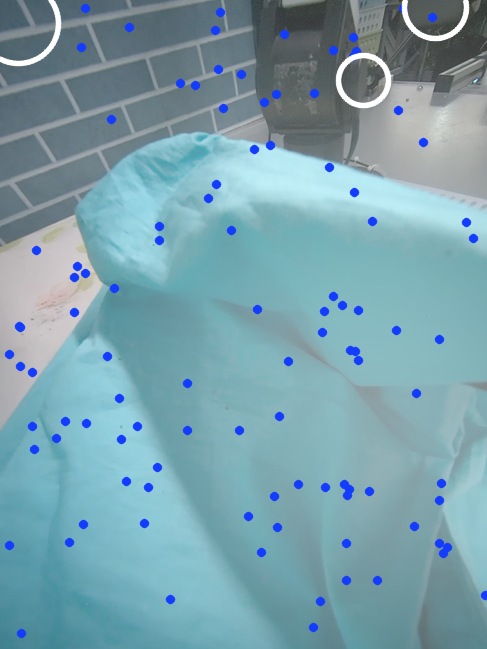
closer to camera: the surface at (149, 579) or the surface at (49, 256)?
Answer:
The closer one is the surface at (149, 579).
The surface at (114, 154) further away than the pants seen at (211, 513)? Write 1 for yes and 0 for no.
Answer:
1
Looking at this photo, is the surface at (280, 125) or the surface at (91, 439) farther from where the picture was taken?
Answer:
The surface at (280, 125) is the farther one.
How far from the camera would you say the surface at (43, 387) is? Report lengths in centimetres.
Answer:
Close to 15.4 cm.
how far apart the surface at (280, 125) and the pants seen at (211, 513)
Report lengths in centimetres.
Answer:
My estimate is 33.0 cm.
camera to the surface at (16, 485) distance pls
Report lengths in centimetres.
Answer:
I'd estimate 11.8 cm.
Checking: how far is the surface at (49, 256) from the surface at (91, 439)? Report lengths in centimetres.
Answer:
31.3 cm
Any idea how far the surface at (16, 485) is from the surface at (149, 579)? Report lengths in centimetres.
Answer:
6.9 cm
